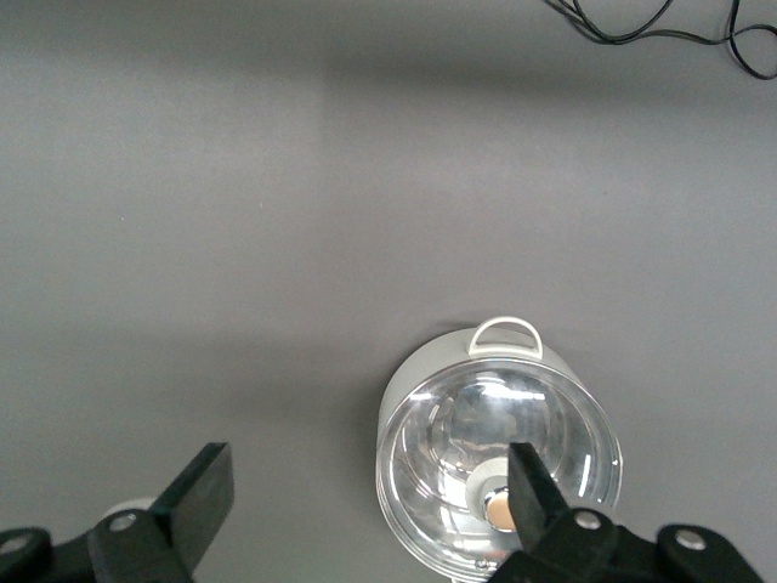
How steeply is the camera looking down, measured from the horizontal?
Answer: 81 degrees
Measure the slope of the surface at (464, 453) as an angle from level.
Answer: 10 degrees
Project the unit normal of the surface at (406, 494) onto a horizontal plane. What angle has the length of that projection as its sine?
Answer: 82 degrees
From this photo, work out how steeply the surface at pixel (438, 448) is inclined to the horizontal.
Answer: 28 degrees
